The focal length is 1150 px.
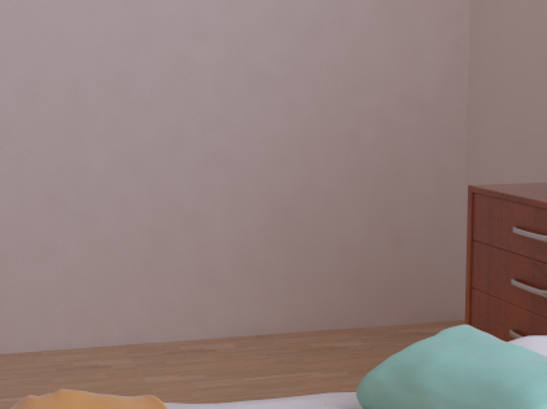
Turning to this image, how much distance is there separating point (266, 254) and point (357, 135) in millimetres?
545

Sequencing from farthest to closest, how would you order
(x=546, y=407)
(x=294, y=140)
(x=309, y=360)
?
1. (x=294, y=140)
2. (x=309, y=360)
3. (x=546, y=407)

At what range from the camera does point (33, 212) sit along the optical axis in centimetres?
392

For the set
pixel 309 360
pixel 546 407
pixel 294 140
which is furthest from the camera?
pixel 294 140

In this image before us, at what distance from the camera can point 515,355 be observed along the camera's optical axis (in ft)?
6.83

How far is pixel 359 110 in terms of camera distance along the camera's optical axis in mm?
4190

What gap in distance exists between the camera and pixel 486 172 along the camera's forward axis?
13.7 ft

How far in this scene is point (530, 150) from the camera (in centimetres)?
384

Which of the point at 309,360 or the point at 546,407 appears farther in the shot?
the point at 309,360

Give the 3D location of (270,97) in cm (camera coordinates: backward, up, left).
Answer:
(-409, 37, 1)

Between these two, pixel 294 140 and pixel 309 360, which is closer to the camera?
pixel 309 360

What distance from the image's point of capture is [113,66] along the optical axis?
3936 mm

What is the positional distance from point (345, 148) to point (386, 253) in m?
0.43

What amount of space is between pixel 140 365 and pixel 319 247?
83 cm

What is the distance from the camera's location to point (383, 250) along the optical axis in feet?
14.0

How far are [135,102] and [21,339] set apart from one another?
35.1 inches

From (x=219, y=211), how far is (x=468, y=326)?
193 cm

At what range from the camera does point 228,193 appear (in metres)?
4.09

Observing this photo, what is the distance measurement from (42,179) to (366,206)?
1159mm

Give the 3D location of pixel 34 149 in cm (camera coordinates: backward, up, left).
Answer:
(-390, 18, 79)

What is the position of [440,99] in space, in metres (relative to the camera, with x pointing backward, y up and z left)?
(-4.27, 0.39, -0.62)

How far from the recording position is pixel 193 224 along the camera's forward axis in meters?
4.07
